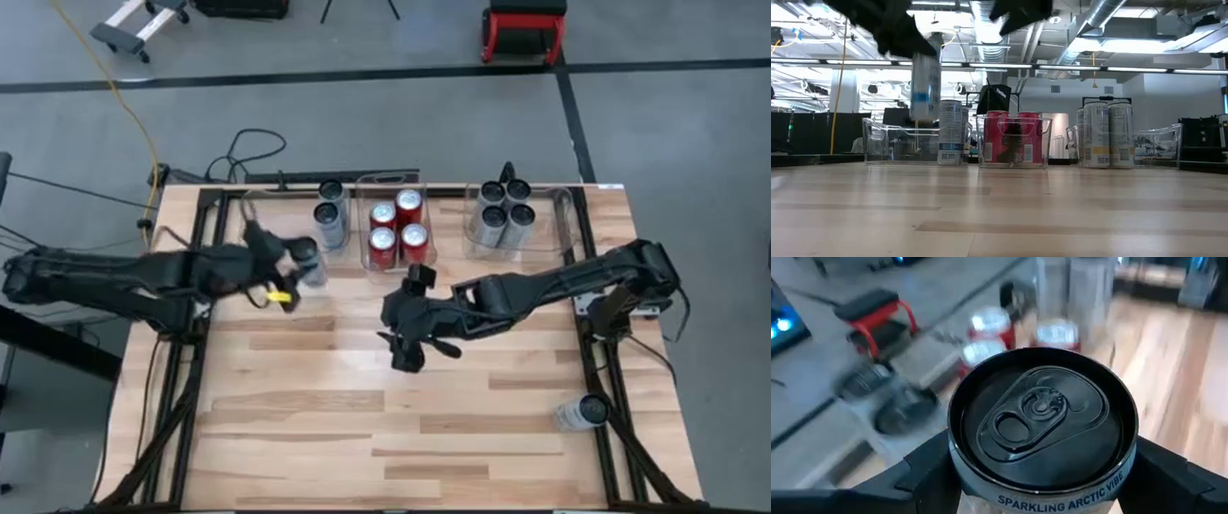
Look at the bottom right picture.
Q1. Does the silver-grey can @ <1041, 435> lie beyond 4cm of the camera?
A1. yes

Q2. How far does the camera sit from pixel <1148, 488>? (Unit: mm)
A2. I'd estimate 75mm.

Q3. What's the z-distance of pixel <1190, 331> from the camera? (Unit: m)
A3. About 0.513m from the camera.

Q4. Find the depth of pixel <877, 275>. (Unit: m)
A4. About 3.242m.

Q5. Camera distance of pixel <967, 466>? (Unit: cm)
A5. Close to 7.6cm.

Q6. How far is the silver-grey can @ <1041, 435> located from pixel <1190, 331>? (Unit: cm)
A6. Close to 56.8cm.

